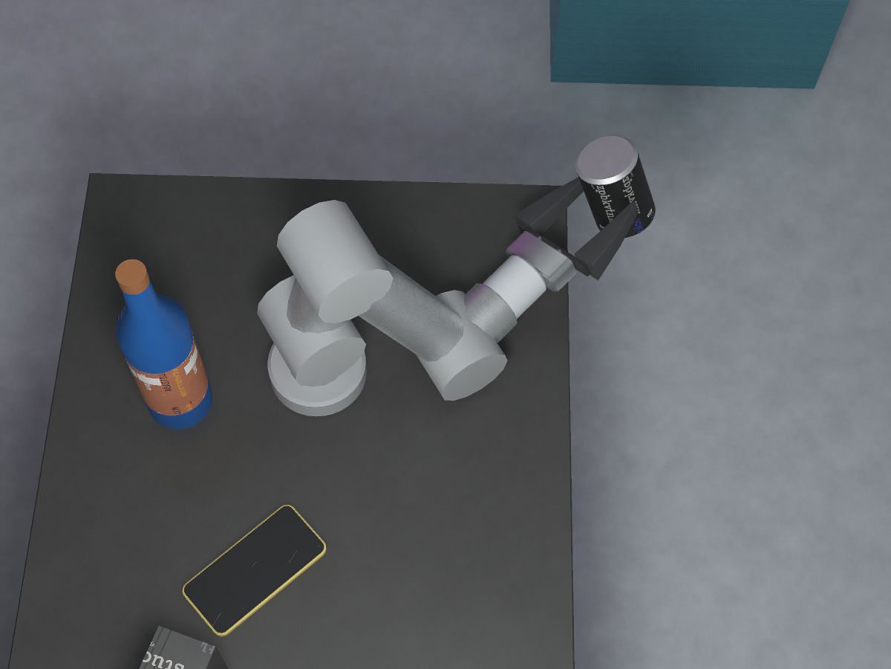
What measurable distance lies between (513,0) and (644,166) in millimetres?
458

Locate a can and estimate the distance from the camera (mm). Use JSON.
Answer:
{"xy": [615, 182], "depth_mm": 1608}

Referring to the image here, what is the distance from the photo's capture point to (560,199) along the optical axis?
65.89 inches

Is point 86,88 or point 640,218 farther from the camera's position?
point 86,88

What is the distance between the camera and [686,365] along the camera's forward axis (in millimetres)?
2441

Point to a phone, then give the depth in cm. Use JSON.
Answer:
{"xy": [254, 570], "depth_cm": 153.7}

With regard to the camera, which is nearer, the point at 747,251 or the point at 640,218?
the point at 640,218

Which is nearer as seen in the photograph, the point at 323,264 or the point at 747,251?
the point at 323,264

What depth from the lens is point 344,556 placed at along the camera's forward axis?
1554 mm

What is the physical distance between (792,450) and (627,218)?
89.7 centimetres

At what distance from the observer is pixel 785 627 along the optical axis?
2234 millimetres

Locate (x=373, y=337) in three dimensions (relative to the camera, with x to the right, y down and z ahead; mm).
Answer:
(-86, 3, 1676)

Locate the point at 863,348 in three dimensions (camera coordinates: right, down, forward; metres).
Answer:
(0.731, 0.025, 2.458)

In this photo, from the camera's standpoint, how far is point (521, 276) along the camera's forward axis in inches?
63.30

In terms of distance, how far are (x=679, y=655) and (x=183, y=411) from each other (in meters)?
1.007

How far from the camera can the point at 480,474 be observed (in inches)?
62.93

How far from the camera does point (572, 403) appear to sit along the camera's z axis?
240.6 centimetres

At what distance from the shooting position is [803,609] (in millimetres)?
2248

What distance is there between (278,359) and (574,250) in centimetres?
102.9
